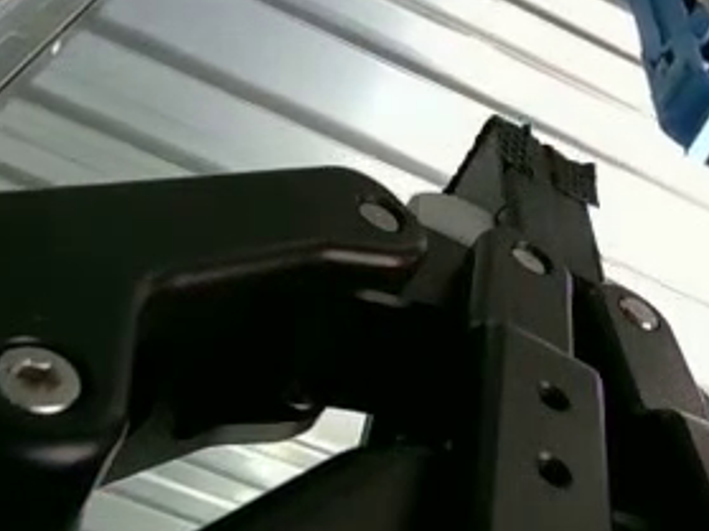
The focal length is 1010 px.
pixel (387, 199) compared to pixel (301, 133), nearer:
pixel (387, 199)
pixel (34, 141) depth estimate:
41.2 cm
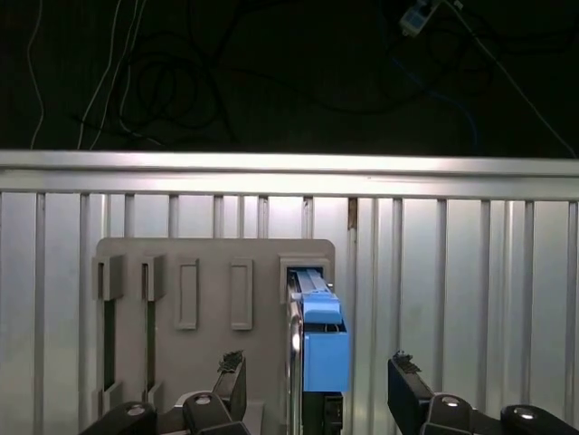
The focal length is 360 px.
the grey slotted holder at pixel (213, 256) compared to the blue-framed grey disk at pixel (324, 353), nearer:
the blue-framed grey disk
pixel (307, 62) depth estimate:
113.1 cm
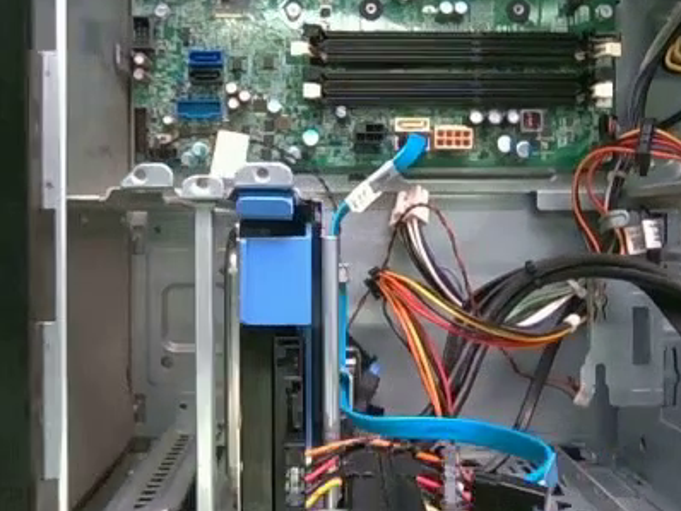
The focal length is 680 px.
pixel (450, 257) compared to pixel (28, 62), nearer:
pixel (28, 62)
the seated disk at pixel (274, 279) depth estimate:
20.4 cm
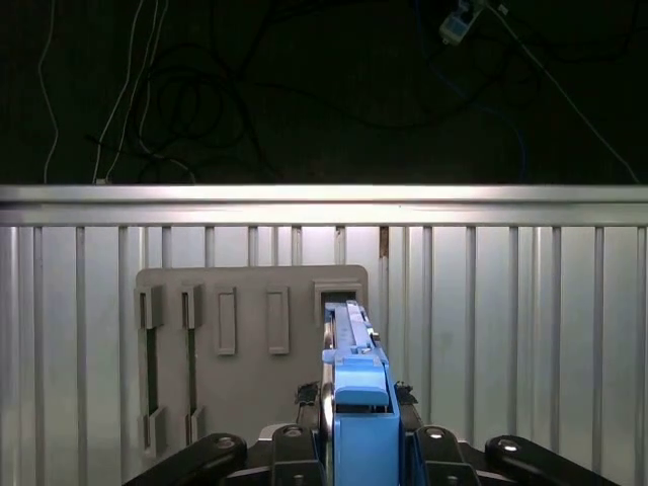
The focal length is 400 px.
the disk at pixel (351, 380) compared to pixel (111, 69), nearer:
the disk at pixel (351, 380)
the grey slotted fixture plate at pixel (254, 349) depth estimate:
35.5 cm
